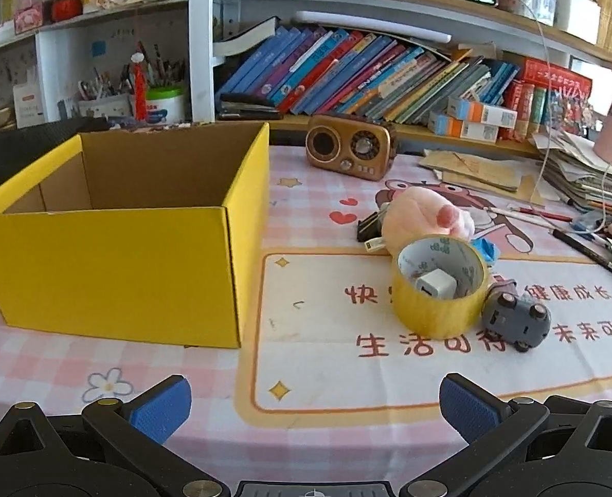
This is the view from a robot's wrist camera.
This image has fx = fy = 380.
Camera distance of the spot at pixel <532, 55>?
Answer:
Around 77.3 centimetres
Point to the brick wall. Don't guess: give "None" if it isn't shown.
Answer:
None
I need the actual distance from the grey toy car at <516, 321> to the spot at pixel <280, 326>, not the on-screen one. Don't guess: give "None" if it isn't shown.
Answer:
Around 19.5 centimetres
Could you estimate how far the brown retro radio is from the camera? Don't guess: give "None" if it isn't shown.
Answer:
Around 56.1 centimetres
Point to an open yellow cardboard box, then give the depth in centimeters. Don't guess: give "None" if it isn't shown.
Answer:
<120, 259>, 23.3 centimetres
